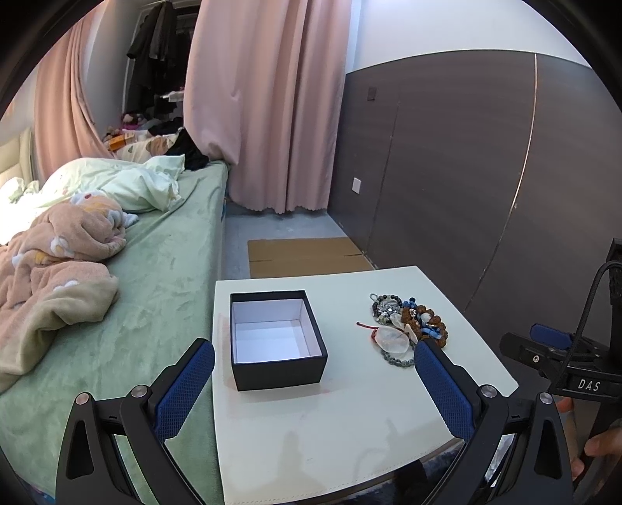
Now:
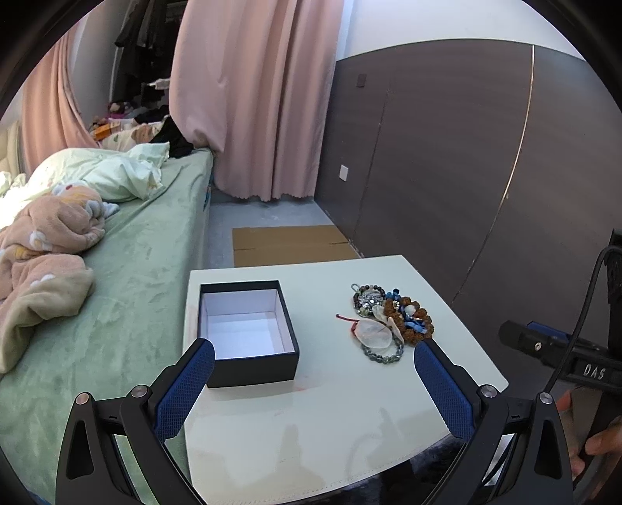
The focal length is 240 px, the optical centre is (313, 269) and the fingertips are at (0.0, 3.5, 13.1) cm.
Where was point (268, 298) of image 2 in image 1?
[294, 307]
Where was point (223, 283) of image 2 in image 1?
[252, 293]
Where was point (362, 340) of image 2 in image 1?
[382, 346]
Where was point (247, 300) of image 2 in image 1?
[274, 308]
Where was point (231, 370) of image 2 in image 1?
[259, 373]
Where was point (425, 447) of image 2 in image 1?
[433, 451]
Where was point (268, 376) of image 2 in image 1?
[294, 379]
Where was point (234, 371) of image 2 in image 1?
[262, 375]
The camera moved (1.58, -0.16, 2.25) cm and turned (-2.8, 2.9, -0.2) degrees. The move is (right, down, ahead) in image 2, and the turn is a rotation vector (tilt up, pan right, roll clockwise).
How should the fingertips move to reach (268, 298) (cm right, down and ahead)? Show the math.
Match in image 1: (294, 307)
Lens distortion: small
Without the rotation = (294, 307) rotated by (2.8, -2.9, 0.2) degrees = (282, 295)
Shift in x = 282 - 268 = 14 px
Pixels from centre = 282 - 313 = -31 px
Depth = (focal length * move right - pixels from centre * move ahead) / shift = (240 * 1.58 - (-31) * 2.25) / 14 = (379.2 - (-69.75)) / 14 = 448.95 / 14 = 32.1 cm
Right of the camera = (x - centre x) * depth / focal length = (268 - 313) * 32.1 / 240 = -6.0 cm
Down from the camera = (y - centre y) * depth / focal length = (298 - 269) * 32.1 / 240 = 3.9 cm
From the fingertips = (right, down, depth) - fingertips = (-6.0, 3.9, 32.1) - (0.0, 3.5, 13.1) = (-6.0, 0.4, 19.0) cm
Between the fingers? no
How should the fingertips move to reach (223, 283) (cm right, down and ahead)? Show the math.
Match in image 1: (252, 293)
Lens distortion: too large to triangulate
Depth by eye ~ 28.6 cm
Right of the camera ~ -11.2 cm
Down from the camera ~ 1.7 cm
From the fingertips = (right, down, depth) - fingertips = (-11.2, 1.7, 28.6) - (0.0, 3.5, 13.1) = (-11.2, -1.8, 15.5) cm
Between the fingers? no
